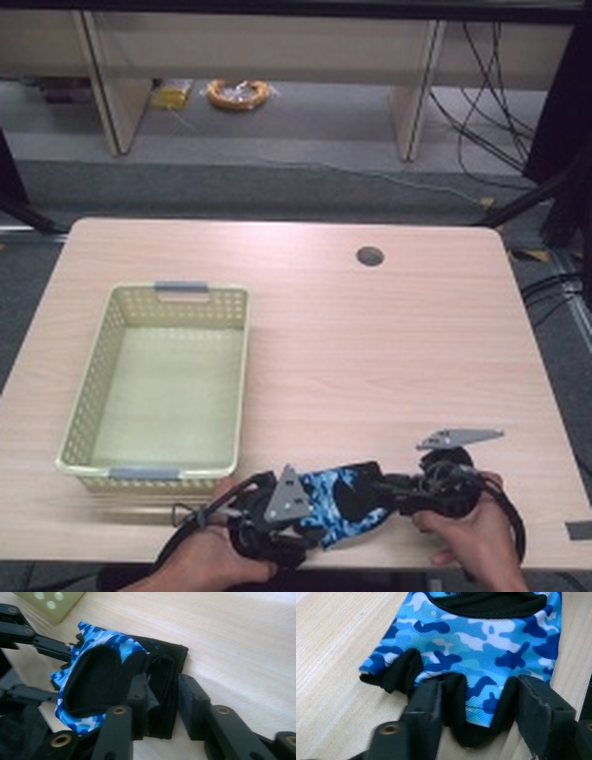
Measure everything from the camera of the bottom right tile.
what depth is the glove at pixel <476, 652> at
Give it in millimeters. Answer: Roughly 110 mm from the viewpoint.
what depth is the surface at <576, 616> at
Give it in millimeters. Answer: Roughly 133 mm from the viewpoint.
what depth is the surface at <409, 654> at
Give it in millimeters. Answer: Roughly 95 mm from the viewpoint.
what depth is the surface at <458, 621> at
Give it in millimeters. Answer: Roughly 114 mm from the viewpoint.
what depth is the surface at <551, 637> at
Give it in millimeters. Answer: Roughly 105 mm from the viewpoint.
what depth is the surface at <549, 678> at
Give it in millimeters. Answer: Roughly 97 mm from the viewpoint.
